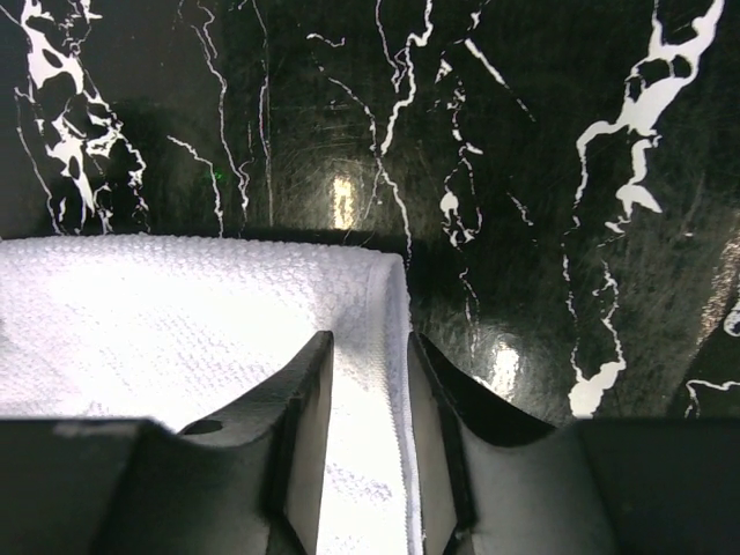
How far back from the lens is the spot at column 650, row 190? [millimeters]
approx. 135 millimeters
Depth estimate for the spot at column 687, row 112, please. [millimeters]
approx. 126 millimeters
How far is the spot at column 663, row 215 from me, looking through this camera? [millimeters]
approx. 137 millimeters
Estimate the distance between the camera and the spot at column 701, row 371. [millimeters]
approx. 148 millimeters
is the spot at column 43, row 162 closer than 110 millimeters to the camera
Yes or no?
no
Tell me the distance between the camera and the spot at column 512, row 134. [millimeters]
approx. 141 millimeters
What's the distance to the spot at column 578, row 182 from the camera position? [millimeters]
approx. 140 millimeters
